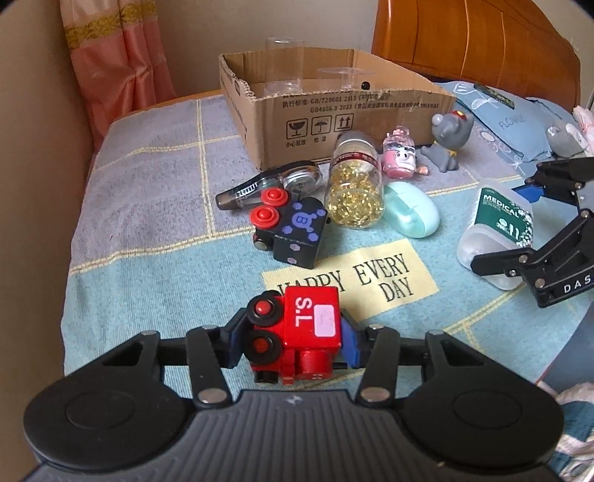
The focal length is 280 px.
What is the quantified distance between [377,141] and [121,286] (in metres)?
0.277

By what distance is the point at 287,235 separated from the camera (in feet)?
0.578

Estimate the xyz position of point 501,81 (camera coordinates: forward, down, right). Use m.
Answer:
(0.791, -0.742, 0.919)

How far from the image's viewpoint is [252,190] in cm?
20.7

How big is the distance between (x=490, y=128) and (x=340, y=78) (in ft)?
2.038

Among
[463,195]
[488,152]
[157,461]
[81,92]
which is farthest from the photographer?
[81,92]

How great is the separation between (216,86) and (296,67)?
672mm

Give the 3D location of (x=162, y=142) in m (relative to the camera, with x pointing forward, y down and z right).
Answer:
(0.289, -0.128, -0.158)

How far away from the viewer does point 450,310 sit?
0.571 feet

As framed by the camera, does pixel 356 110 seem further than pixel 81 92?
No

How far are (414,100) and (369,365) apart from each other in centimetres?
27.7

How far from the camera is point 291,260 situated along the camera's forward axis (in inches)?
7.50

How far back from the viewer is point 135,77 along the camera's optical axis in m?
0.479

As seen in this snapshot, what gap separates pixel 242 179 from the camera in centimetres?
24.7

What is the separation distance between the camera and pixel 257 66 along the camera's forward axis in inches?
14.80

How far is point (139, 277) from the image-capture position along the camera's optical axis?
179 millimetres

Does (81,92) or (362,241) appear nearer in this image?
(362,241)

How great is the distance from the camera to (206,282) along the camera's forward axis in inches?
7.20

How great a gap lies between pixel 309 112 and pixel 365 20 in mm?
920

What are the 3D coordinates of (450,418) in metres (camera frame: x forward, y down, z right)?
(0.047, 0.039, 0.036)

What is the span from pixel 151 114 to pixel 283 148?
26.0 cm

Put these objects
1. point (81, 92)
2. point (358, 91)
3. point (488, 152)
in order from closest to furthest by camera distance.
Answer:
point (358, 91)
point (488, 152)
point (81, 92)

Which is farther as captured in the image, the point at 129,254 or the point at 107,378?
the point at 129,254
